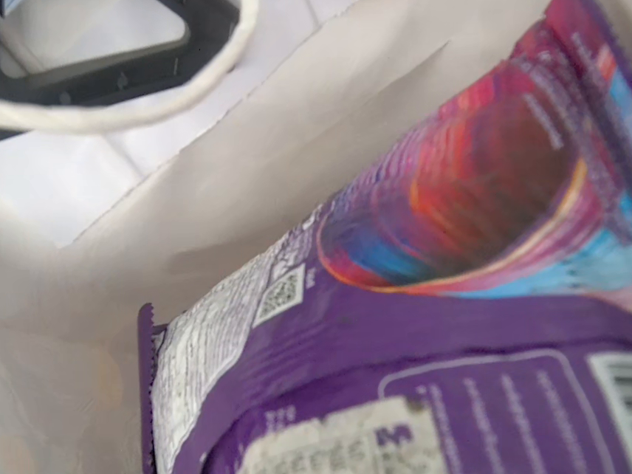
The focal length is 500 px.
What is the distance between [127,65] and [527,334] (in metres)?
0.105

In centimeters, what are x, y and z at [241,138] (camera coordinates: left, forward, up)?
(2.5, 15.7, 2.8)

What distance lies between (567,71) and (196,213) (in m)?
0.115

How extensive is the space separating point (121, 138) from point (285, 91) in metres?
0.049

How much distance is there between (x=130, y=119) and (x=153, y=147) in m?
0.025

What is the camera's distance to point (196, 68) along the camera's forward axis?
0.428 ft

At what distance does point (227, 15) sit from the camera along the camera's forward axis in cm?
12.9

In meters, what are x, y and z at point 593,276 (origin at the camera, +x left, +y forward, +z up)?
(-0.035, 0.070, -0.005)

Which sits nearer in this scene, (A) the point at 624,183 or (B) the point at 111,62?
(A) the point at 624,183

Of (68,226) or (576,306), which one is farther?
(68,226)

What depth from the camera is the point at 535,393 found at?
6.3 cm

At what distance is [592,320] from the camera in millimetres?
67

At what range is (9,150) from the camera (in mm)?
129

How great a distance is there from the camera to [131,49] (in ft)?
0.412

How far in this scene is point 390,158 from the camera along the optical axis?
0.338 ft

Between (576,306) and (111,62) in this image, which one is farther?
(111,62)

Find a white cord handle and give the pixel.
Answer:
(40, 117)

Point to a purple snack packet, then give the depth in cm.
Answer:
[501,398], 6.3 cm

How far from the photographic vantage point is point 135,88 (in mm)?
124
